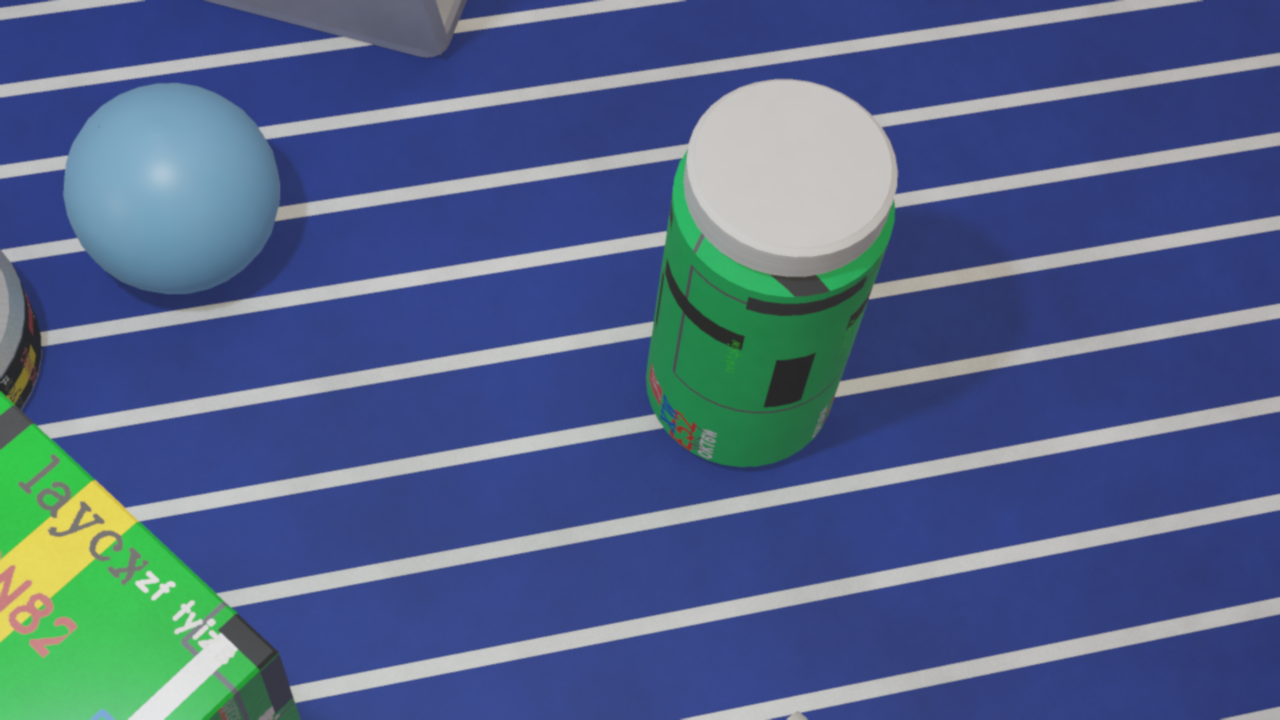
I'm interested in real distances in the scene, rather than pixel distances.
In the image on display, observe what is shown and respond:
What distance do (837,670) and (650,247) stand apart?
0.559 feet

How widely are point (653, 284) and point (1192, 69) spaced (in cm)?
23.8

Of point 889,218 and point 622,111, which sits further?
point 622,111

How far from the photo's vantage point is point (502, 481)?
63.9 centimetres

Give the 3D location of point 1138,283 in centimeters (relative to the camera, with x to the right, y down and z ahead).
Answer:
(18.4, -2.8, 69.3)

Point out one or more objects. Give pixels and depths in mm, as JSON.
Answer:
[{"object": "jar", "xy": [767, 268], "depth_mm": 530}]

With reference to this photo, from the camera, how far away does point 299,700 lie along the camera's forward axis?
23.61 inches

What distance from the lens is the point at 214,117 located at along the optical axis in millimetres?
622

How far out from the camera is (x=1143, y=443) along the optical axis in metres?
0.662

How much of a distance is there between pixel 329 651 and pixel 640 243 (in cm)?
18.7

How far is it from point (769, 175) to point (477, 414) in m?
0.166

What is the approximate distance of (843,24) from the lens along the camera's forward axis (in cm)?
74.0

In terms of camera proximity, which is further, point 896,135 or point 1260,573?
point 896,135

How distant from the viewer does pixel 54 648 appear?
37.9 centimetres

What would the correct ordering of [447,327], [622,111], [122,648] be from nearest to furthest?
1. [122,648]
2. [447,327]
3. [622,111]

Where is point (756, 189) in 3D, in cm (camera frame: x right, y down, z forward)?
(3.3, -4.8, 53.0)

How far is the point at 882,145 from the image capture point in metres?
0.540

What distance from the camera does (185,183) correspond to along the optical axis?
0.609 metres
